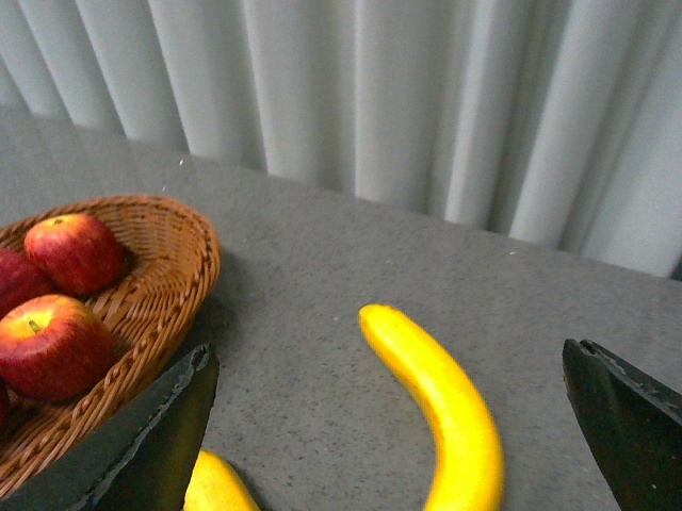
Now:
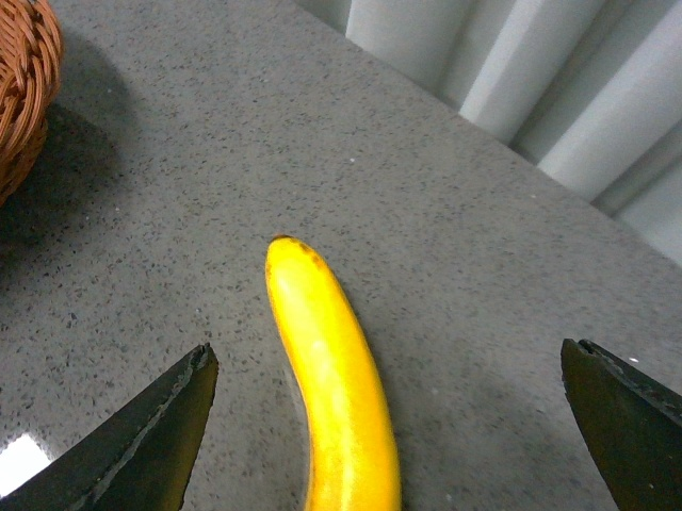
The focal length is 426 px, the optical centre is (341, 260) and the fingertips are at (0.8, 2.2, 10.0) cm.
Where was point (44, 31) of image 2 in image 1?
[212, 244]
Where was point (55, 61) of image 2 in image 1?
[217, 257]
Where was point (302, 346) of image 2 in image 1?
[401, 354]
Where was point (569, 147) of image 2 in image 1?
[523, 217]
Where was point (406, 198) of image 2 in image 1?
[431, 274]
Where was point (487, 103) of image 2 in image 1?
[461, 207]
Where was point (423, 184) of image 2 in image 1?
[438, 263]
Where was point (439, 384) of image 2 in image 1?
[495, 371]
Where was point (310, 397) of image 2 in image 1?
[415, 389]
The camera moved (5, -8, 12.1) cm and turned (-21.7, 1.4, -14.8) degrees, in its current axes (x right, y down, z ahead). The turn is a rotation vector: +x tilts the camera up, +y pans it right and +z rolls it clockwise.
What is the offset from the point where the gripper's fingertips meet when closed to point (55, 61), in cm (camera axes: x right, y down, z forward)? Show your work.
In image 1: (217, 257)
Lens distortion: small
Without the rotation = (217, 257) rotated by (21.7, -1.4, 14.8) degrees = (221, 50)
Shift in x = 221 - 55 = 166 px
Pixels from centre = 221 - 341 = -120 px
Depth = (focal length * move right - pixels from centre * move ahead) / shift = (426 * 5 - (-120) * 12.1) / 166 = (2130 - (-1452)) / 166 = 3582 / 166 = 21.6 cm
Right of the camera ≈ -14.7 cm
Down from the camera ≈ -10.3 cm
From the fingertips = (right, down, depth) - fingertips = (-14.7, -10.3, 21.6) - (0.8, 2.2, 10.0) = (-15.5, -12.5, 11.6) cm
Is that point where the fingertips would close? no
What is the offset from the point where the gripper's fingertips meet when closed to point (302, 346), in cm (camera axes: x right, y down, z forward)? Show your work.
In image 1: (401, 354)
Lens distortion: small
Without the rotation = (401, 354) rotated by (21.7, -1.4, 14.8) degrees = (385, 203)
Shift in y = 203 - 346 = -143 px
Pixels from centre = 203 - 260 = -57 px
Depth = (focal length * move down - pixels from centre * move ahead) / shift = (426 * (-8) - (-57) * 12.1) / (-143) = (-3408 - (-689.7)) / (-143) = -2718.3 / (-143) = 19.0 cm
Right of the camera = (x - centre x) * depth / focal length = (302 - 341) * 19.0 / 426 = -1.7 cm
Down from the camera = (y - centre y) * depth / focal length = (346 - 260) * 19.0 / 426 = 3.8 cm
From the fingertips = (right, down, depth) - fingertips = (-1.7, 3.8, 19.0) - (0.8, 2.2, 10.0) = (-2.5, 1.6, 9.0) cm
Is that point where the fingertips would close? no
